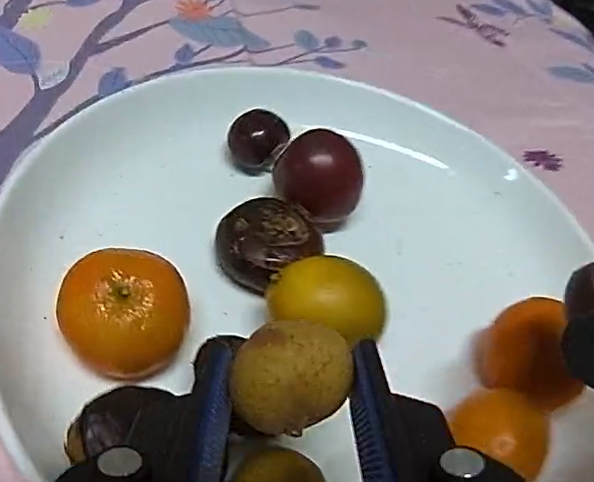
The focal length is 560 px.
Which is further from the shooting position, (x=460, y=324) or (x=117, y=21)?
(x=117, y=21)

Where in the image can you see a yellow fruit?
(326, 296)

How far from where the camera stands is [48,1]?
33.2 cm

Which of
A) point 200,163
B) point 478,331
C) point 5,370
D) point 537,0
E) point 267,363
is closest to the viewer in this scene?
point 267,363

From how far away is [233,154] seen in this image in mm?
253

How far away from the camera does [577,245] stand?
0.242 metres

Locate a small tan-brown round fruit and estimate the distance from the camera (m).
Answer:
[289,375], 0.109 m

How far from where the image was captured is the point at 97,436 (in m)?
0.128

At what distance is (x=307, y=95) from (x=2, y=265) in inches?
6.83

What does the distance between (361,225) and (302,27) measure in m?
0.197

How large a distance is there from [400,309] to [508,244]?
0.246 feet

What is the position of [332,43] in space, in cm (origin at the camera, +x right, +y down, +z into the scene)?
(2.5, -13.9, 37.7)

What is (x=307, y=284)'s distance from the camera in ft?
0.582

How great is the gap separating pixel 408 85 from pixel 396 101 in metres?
0.083

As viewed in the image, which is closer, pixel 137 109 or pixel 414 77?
pixel 137 109

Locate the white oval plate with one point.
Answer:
[488,223]

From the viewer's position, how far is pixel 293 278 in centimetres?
17.9

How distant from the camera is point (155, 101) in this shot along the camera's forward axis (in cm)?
24.6

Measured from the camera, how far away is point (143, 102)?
0.790ft

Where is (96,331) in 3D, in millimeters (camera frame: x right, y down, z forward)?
(-59, 27, 158)
